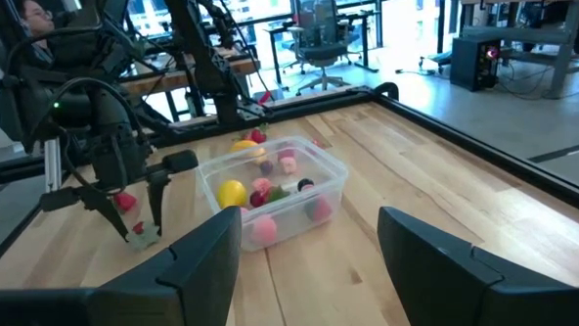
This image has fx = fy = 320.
Input: Which has the larger depth value, the spot at pixel x=456, y=306 or the spot at pixel x=369, y=128?
[a] the spot at pixel x=456, y=306 [b] the spot at pixel x=369, y=128
Output: b
Input: Give the depth of the spot at pixel x=493, y=116 relative to the camera.
[a] 243.1 cm [b] 85.2 cm [c] 143.9 cm
Output: a
Input: Say whether the spot at pixel x=81, y=47 sits closer to the lens than the spot at pixel x=225, y=221 does.
[a] Yes [b] No
Output: b
Input: Is the spot at pixel x=447, y=25 more distant from the camera than 170 cm?
[a] No [b] Yes
Output: b
Input: What's the spatial distance between the spot at pixel x=493, y=116 and the spot at pixel x=469, y=40?
[a] 57.1 cm [b] 160.8 cm [c] 95.8 cm [d] 34.0 cm
Output: c
Input: How far from the spot at pixel x=81, y=47 is the spot at pixel x=456, y=306?
[a] 78.9 cm [b] 44.1 cm
Output: b
Input: Camera distance of the spot at pixel x=469, y=40?
[a] 202.3 cm [b] 297.0 cm
Output: b
